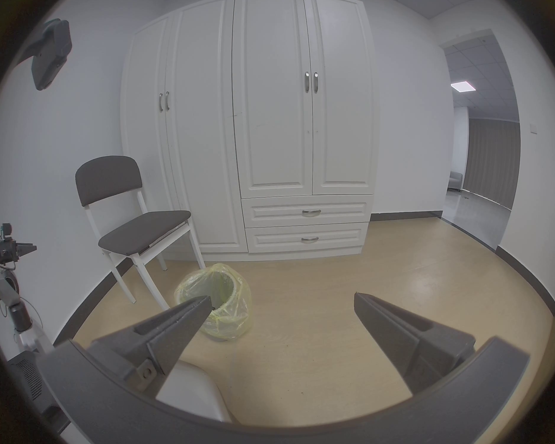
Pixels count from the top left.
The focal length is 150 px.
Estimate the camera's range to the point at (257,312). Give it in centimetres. 67.6 cm.
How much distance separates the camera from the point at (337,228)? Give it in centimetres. 92.5 cm.
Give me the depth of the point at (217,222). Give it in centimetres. 90.1 cm.
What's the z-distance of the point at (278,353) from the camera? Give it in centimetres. 48.9 cm.
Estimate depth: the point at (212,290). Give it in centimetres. 59.3 cm.
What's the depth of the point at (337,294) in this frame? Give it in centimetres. 73.3 cm.
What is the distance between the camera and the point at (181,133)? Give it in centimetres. 67.7 cm.
